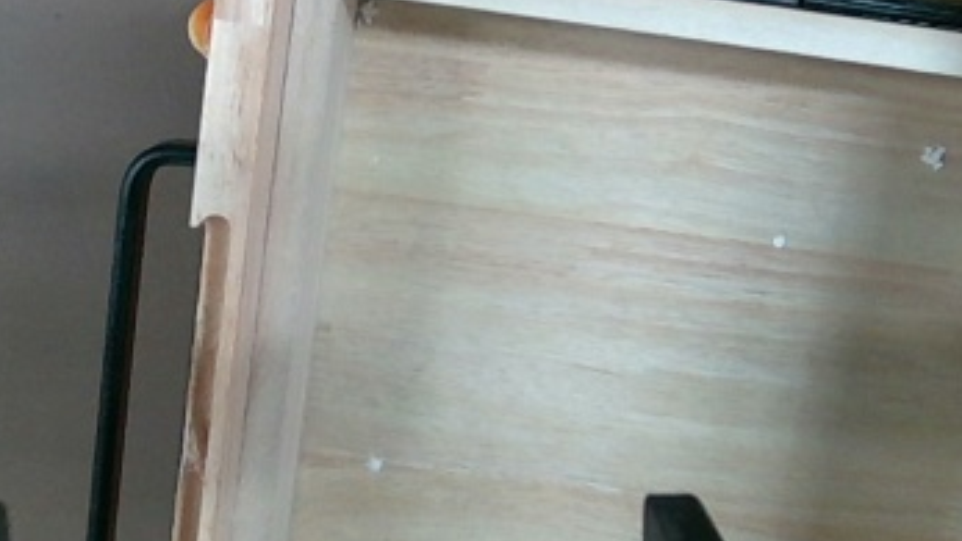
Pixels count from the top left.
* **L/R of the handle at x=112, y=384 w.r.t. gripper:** left
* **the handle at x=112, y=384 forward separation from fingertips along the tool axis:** 19.0 cm
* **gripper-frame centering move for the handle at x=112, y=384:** 8.4 cm left and 6.8 cm down
